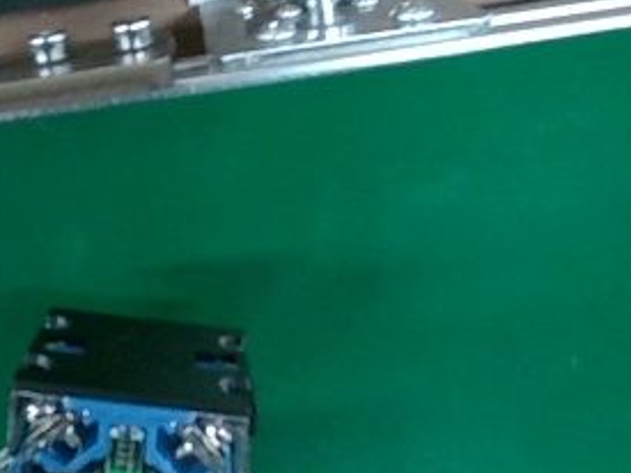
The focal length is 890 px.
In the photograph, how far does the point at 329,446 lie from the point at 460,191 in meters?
0.059

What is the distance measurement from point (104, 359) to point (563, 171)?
8.9cm

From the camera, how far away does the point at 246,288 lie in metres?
0.167

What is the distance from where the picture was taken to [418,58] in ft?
0.508

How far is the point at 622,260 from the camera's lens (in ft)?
0.580

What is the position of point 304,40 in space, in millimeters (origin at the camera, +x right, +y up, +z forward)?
(-2, 35, 159)

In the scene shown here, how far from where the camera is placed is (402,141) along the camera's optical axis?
16.0cm

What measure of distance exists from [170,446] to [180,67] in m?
0.065

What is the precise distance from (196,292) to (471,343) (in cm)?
5.5

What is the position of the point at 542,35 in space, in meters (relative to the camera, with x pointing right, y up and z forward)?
(0.038, 0.034, 0.157)

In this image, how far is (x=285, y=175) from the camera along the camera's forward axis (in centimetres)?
15.9

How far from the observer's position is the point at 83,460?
125mm

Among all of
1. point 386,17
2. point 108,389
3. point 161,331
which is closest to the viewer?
point 108,389

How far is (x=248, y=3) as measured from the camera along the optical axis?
185 millimetres

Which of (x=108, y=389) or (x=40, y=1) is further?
(x=40, y=1)

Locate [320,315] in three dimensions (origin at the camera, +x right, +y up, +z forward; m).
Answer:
(0.000, -0.015, 0.172)

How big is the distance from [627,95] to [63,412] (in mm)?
110

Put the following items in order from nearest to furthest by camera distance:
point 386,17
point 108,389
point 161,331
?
point 108,389, point 161,331, point 386,17

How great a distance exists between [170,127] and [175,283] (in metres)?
0.030

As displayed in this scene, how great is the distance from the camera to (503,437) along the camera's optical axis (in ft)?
0.620

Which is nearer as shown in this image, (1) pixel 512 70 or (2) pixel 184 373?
(2) pixel 184 373

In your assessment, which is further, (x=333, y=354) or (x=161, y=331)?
(x=333, y=354)

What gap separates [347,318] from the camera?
0.566 ft
